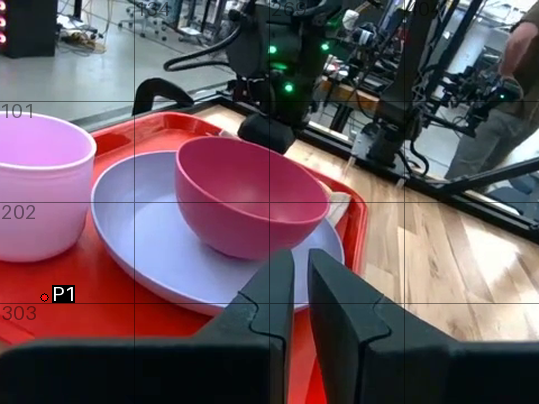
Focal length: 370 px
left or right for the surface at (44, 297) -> left
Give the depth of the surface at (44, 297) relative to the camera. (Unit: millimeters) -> 261
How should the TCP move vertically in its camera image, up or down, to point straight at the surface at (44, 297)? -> down
